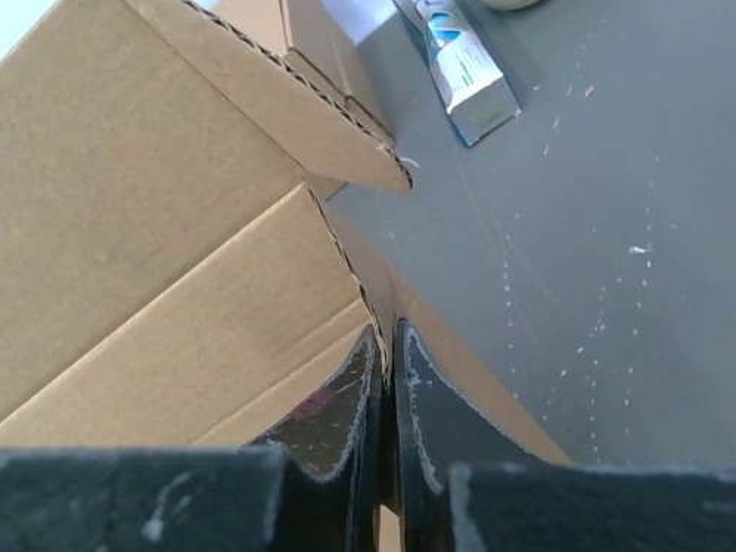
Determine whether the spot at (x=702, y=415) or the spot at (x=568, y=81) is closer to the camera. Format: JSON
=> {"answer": "spot at (x=702, y=415)"}
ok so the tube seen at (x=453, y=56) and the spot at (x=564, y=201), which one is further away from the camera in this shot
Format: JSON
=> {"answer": "tube seen at (x=453, y=56)"}
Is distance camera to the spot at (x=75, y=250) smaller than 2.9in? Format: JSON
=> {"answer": false}
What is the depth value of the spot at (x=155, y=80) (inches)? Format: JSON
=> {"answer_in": 6.1}
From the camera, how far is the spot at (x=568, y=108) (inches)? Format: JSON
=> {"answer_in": 15.4}
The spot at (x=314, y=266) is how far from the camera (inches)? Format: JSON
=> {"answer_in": 7.1}
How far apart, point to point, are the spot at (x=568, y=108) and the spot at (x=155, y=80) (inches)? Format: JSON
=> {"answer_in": 12.4}
